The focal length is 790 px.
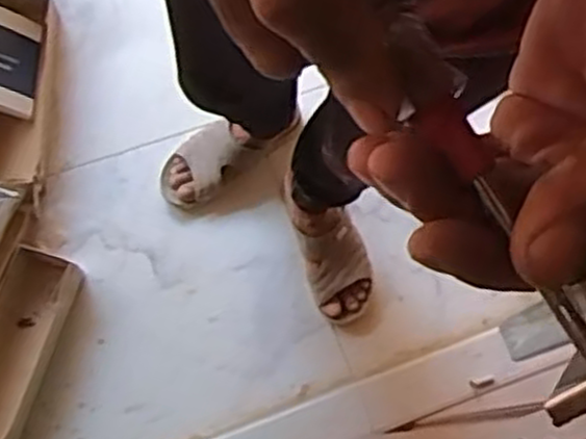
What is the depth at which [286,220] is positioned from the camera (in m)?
1.310

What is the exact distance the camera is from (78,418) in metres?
1.222

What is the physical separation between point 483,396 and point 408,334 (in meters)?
0.148

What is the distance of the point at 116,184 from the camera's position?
1.307m

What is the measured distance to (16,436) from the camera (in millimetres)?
1186

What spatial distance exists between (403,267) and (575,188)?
1.098 m

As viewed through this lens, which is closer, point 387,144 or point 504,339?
point 387,144

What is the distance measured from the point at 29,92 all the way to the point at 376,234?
2.059ft

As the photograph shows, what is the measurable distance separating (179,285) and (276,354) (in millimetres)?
195

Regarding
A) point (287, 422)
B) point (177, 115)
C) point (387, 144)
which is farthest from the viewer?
point (177, 115)

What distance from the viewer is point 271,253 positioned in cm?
129.4

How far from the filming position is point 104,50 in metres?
1.359

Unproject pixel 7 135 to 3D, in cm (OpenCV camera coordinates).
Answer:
(-47.2, -13.9, 131.9)

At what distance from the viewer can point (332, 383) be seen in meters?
1.233

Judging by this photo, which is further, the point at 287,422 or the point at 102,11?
the point at 102,11

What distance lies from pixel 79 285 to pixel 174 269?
0.150m

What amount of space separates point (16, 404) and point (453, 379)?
659 millimetres

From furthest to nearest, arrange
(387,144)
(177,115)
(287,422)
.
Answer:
(177,115) → (287,422) → (387,144)

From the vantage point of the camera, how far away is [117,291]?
4.191 ft

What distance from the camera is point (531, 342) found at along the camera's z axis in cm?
123.4

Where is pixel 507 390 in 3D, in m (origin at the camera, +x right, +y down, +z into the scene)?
(0.325, 0.259, 1.204)

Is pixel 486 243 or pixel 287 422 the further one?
pixel 287 422

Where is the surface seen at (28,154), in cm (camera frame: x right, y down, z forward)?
(-42.9, -10.6, 129.2)
